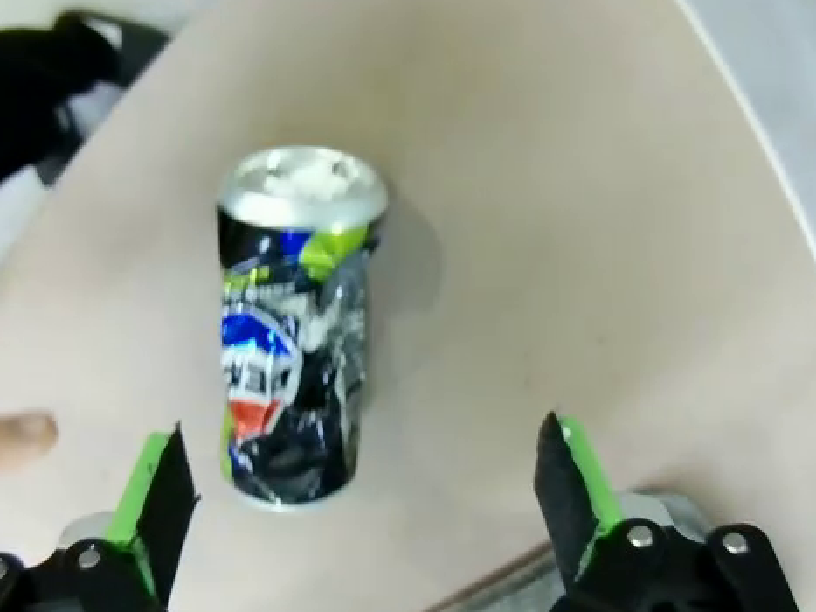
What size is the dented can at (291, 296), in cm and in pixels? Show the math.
True span ~ 12.1 cm
Opposite edges: (266, 508), (310, 145)
Span in pixels = sqrt((310 - 266)**2 + (508 - 145)**2) = 366 px
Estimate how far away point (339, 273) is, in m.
0.183
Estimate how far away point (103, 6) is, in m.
1.029
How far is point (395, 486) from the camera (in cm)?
26.6
